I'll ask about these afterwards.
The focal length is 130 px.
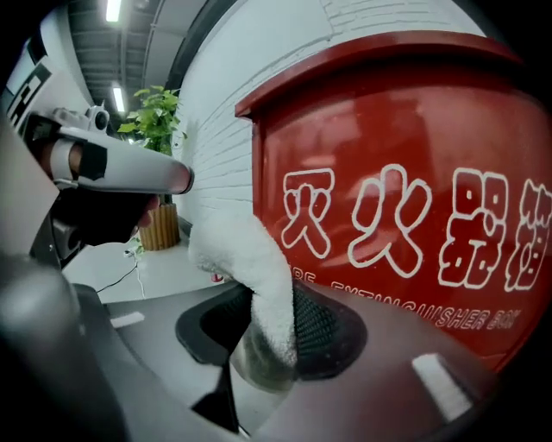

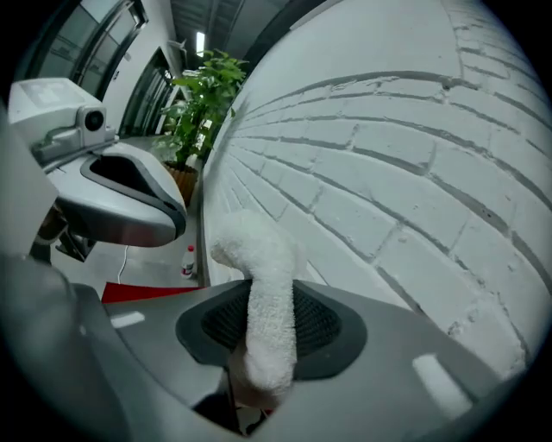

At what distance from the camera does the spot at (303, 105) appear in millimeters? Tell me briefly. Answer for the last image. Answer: Looks like 291 millimeters.
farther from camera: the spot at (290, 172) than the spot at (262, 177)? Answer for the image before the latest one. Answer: No.
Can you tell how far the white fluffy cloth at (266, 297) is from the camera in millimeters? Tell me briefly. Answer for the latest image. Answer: It's 80 millimeters away.
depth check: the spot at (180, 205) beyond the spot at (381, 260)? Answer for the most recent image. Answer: No.
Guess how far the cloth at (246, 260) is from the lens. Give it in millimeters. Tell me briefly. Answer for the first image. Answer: Depth: 86 millimeters.
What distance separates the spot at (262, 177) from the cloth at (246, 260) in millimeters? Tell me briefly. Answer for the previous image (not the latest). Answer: The distance is about 90 millimeters.
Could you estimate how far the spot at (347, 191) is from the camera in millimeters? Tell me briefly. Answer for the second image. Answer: About 176 millimeters from the camera.
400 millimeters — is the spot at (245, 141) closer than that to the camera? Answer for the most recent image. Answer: No.
